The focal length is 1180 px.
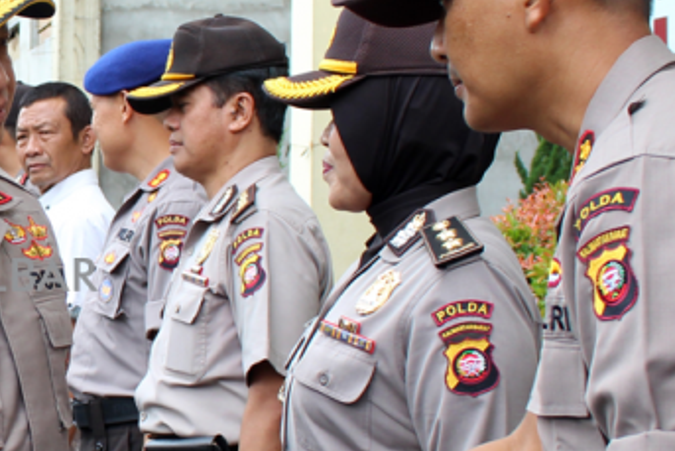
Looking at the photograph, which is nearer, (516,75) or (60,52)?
(516,75)

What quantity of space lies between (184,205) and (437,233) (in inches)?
58.2

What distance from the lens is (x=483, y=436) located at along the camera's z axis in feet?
6.38

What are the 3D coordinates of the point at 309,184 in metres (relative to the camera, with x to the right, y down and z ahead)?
(-0.15, -0.22, 6.17)

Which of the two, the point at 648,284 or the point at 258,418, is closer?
the point at 648,284

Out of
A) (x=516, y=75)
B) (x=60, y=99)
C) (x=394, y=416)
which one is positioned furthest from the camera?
(x=60, y=99)

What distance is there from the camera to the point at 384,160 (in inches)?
94.6

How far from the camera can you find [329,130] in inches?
101

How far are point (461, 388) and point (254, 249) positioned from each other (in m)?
0.88

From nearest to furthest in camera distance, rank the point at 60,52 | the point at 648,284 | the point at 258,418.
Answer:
the point at 648,284 → the point at 258,418 → the point at 60,52

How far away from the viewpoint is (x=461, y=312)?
2.03 meters

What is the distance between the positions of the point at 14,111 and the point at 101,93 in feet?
4.84

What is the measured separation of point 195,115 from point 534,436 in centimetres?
169

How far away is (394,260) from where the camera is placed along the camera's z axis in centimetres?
221

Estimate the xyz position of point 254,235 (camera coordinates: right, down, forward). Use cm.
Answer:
(-19, 2, 274)

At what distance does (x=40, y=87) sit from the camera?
5.01m

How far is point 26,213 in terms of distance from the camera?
2.36 m

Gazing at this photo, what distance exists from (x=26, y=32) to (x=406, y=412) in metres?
14.1

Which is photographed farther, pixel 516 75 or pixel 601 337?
pixel 516 75

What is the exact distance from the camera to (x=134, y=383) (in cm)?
343

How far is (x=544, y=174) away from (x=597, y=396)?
7.08 m

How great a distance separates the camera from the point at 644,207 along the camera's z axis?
118 cm

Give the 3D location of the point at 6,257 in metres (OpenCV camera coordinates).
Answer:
(-0.63, 0.06, 2.21)
